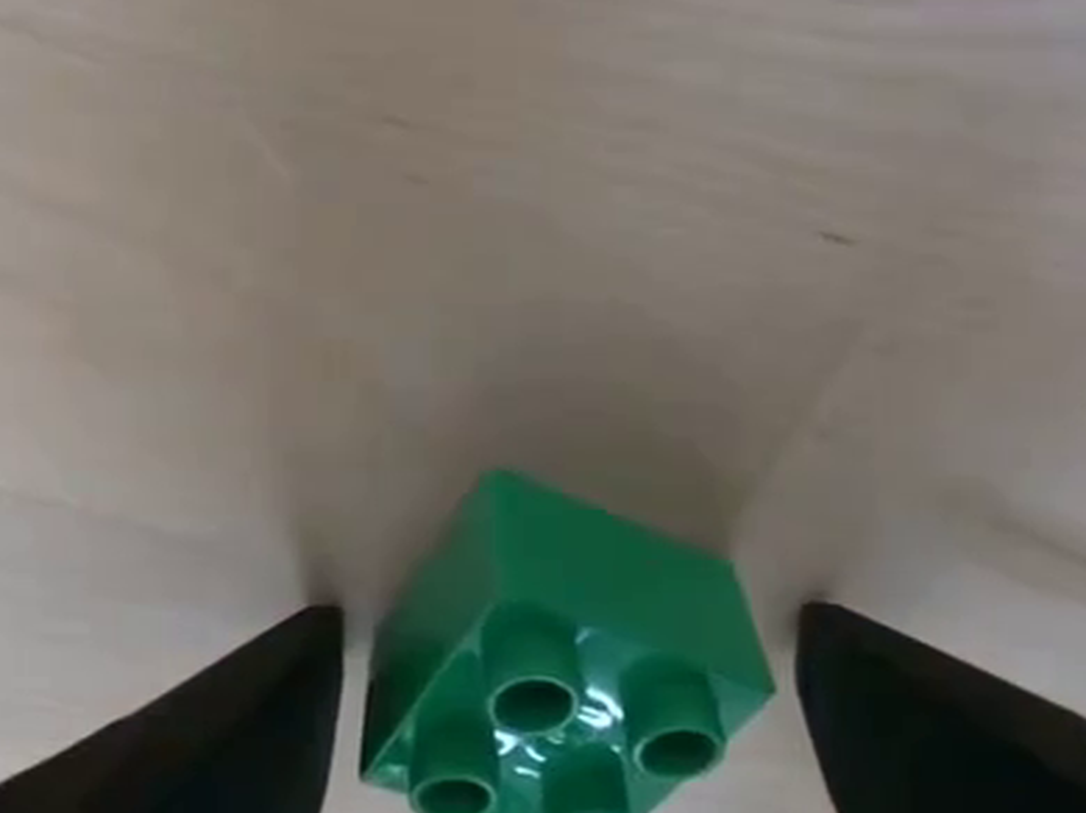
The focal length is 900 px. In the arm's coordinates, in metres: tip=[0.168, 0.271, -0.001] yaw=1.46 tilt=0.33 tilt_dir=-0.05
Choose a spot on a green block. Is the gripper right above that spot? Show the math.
Green block: at (569, 680)
Going straight down, the gripper lands at: (564, 639)
Offset right in the image ≈ -0.003 m
Offset up in the image ≈ 0.016 m, ignoring height (the point only appears below the landing spot because of the viewpoint)
Image right, in the arm's axes = (cos(yaw), sin(yaw)) = (cos(1.46), sin(1.46)) = (0.111, 0.994)
Image up, in the arm's axes = (-sin(yaw), cos(yaw)) = (-0.994, 0.111)
Move = offset right * image right + offset up * image up = -0.003 * (0.111, 0.994) + 0.016 * (-0.994, 0.111) = (-0.016, -0.001) m
Goal = tip + move = (0.168, 0.271) + (-0.016, -0.001) = (0.152, 0.270) m
Distance to move = sqrt((-0.016)^2 + (-0.001)^2) = 0.016 m
Lined up (within 0.02 m)? 0.016 < 0.02, so yes
